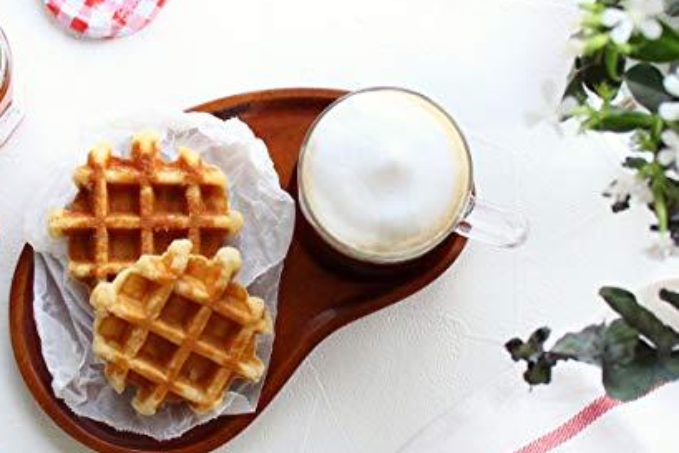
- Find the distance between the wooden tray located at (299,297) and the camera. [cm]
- Approximately 101.1 cm.
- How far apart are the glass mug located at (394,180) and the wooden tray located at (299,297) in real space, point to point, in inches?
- I'd say 4.5 in.
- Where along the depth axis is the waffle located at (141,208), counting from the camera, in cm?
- Around 99.0 cm.
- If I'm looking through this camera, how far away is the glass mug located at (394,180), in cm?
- Somewhere near 92.7 cm.
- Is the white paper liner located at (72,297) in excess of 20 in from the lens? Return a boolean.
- true
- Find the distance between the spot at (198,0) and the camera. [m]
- It's roughly 1.041 m from the lens.
